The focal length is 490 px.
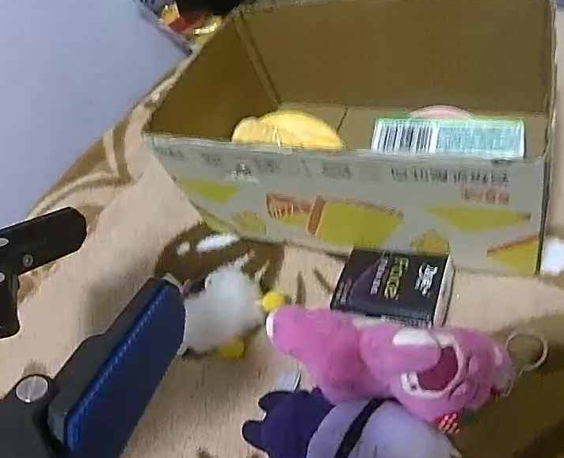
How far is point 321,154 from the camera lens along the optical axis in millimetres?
236

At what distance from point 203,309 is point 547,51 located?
26.7cm

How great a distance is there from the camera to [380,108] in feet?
1.273

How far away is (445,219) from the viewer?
0.245 metres

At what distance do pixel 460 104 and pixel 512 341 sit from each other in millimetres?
190

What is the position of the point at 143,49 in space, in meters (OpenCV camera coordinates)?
(-0.411, -0.485, 1.292)

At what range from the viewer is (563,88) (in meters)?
0.342

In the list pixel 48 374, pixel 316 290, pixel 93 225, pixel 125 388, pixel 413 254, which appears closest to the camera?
pixel 125 388

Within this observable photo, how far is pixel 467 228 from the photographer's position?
24.5cm

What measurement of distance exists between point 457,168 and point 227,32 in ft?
0.752

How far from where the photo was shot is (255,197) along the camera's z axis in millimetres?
302

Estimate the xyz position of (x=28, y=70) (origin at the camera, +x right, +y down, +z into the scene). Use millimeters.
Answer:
(-670, -362, 1090)

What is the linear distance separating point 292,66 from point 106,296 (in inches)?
9.66

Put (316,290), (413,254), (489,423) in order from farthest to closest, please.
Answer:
(316,290) > (413,254) > (489,423)

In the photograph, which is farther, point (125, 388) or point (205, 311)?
point (205, 311)

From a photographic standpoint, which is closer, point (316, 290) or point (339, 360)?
point (339, 360)

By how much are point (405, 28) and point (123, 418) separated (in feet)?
1.008

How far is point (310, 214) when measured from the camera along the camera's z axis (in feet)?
0.962

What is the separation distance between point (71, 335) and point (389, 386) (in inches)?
10.64

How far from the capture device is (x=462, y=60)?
0.312m

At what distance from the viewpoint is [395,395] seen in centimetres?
22.7

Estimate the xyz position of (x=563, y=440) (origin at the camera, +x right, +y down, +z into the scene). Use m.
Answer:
(0.135, 0.116, 0.205)

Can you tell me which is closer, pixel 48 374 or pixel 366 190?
pixel 366 190
